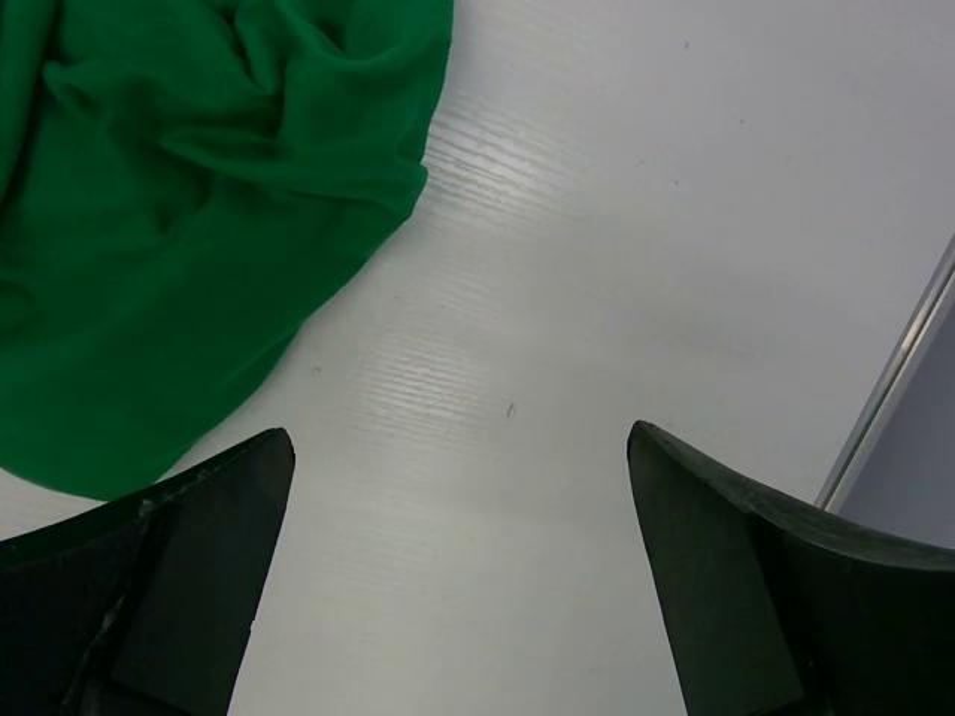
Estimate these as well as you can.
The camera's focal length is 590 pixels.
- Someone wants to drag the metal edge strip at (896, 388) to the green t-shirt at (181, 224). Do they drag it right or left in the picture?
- Left
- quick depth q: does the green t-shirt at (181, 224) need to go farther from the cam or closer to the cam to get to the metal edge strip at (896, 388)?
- Farther
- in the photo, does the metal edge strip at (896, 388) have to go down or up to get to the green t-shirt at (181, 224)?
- Up
